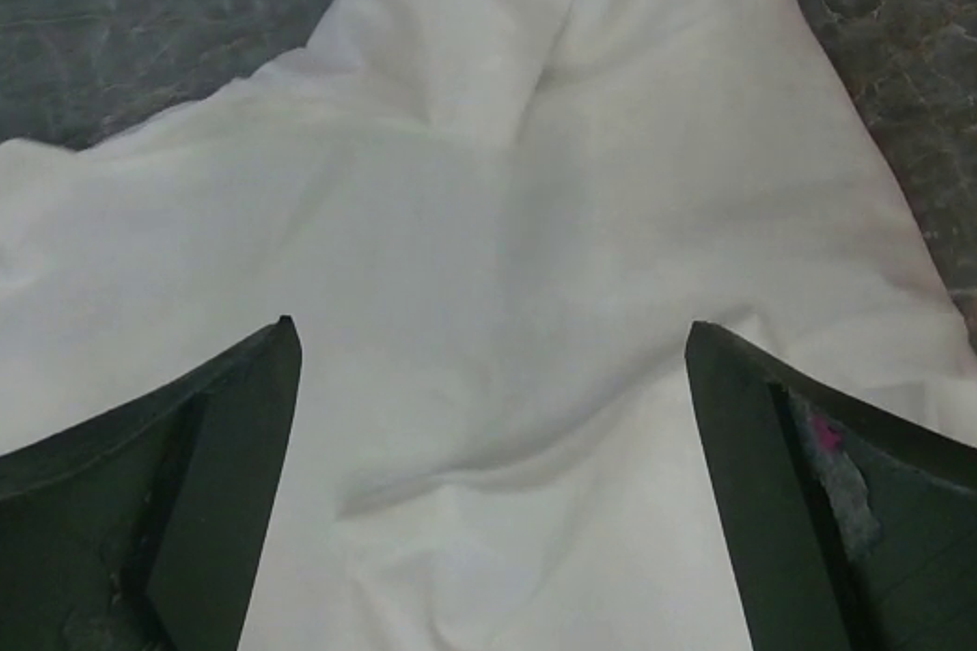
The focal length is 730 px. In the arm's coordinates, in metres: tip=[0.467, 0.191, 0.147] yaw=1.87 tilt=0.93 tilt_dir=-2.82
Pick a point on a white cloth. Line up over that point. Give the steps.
White cloth: at (565, 135)
Where the gripper would land: (506, 317)
Error right in the image ≈ 0.024 m
Error up in the image ≈ 0.071 m
Image right, in the arm's axes = (cos(yaw), sin(yaw)) = (cos(1.87), sin(1.87)) = (-0.295, 0.956)
Image up, in the arm's axes = (-sin(yaw), cos(yaw)) = (-0.956, -0.295)
Move = error right × image right + error up × image up = 0.024 × (-0.295, 0.956) + 0.071 × (-0.956, -0.295) = (-0.075, 0.002) m
New position = tip + move = (0.467, 0.191) + (-0.075, 0.002) = (0.392, 0.193) m
Distance to move = √((-0.075)² + 0.002²) = 0.075 m
Lined up already (within 0.02 m)? 0.075 ≥ 0.02, so no
